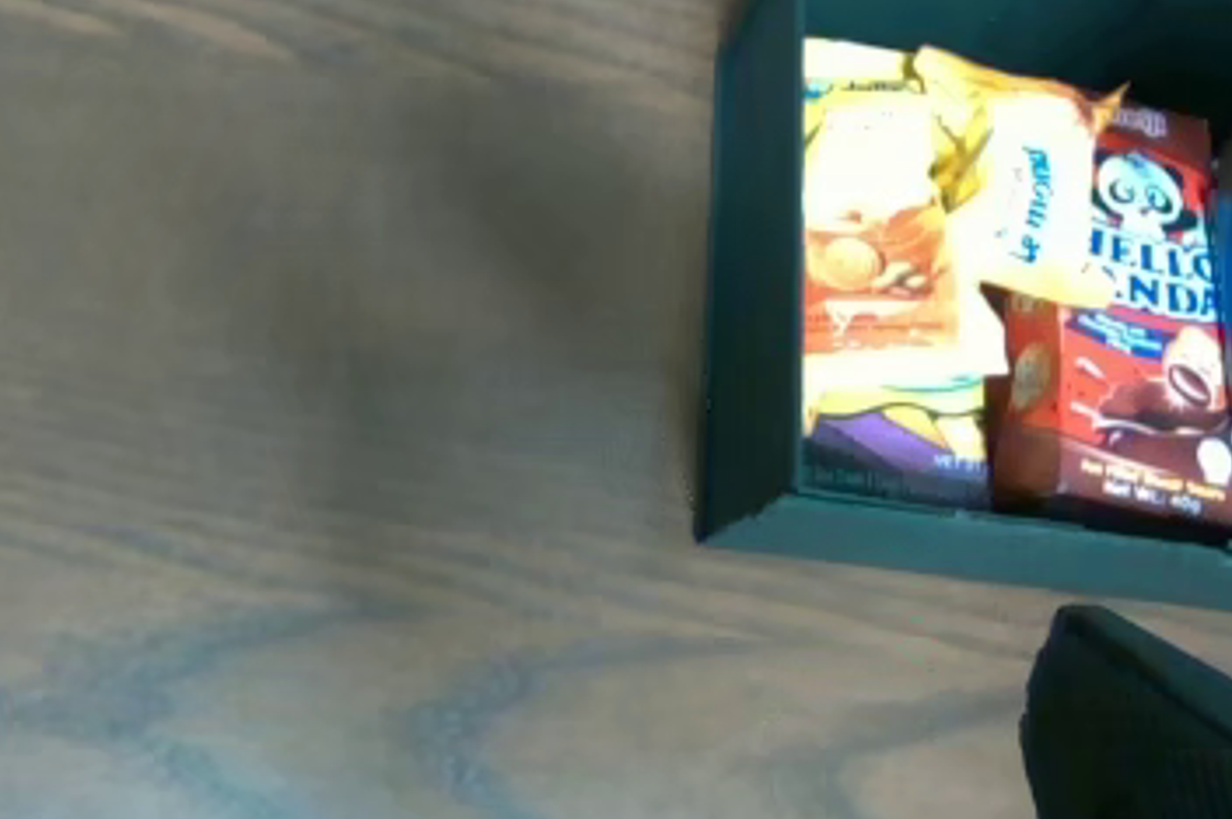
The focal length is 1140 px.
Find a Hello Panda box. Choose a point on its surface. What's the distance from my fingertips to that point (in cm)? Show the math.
Where the fingertips would meet: at (488, 663), depth ≈ 9.5 cm
Hello Panda box: at (1114, 453), depth ≈ 32.6 cm
Ahead = object depth − fingertip depth = 32.6 − 9.5 = 23.1 cm
Right of the fingertips ≈ 17.8 cm
Down from the fingertips ≈ 2.2 cm
Total distance = √(ahead² + right² + down²) = √(23.1² + 17.8² + 2.2²) = 29.2 cm
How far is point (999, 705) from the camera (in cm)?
34.3
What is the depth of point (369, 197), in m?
0.386
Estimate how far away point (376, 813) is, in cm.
31.5
